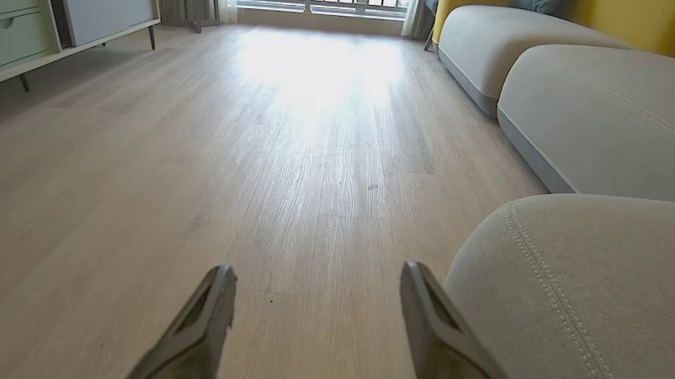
For the log: distance between the point at (448, 97) and the point at (269, 206)? I need it in m. Roughly is fine. Answer in a sentence. -> A straight line from the point at (448, 97) to the point at (269, 206) would be 1.25 m long.
what's the real distance the point at (297, 205) to the point at (288, 86)
I need it in m. Roughly is fine. Answer in a sentence. -> Measured point to point, the point at (297, 205) and the point at (288, 86) are 1.10 m apart.
Which is the more faraway one, the point at (77, 186) or the point at (288, 86)? Answer in a sentence. -> As for the point at (77, 186) and the point at (288, 86), the farther away is the point at (288, 86).
Depth to the point at (448, 97), please. I need it in m. Roughly is fine. Answer in a sentence. -> The point at (448, 97) sits 2.00 m from the camera.
Give the 3D distance separating the point at (77, 186) and the point at (640, 368). I need it in m. Roughly is fine. Answer in a sentence. -> The direct distance between the point at (77, 186) and the point at (640, 368) works out to 1.22 m.
Given the point at (640, 368) and the point at (297, 205), return the one closer to the camera. Answer in a sentence. -> Comparing the point at (640, 368) with the point at (297, 205), the nearer to the camera is the point at (640, 368).
